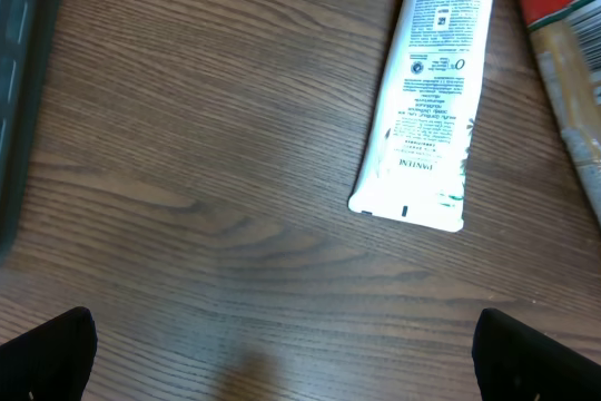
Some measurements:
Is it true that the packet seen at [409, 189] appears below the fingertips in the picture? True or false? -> false
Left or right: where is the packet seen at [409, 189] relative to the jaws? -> right
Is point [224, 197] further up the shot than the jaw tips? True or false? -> true
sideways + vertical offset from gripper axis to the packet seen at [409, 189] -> right 0.087 meters / down 0.026 meters
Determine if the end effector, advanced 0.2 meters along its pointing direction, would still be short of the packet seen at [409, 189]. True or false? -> false
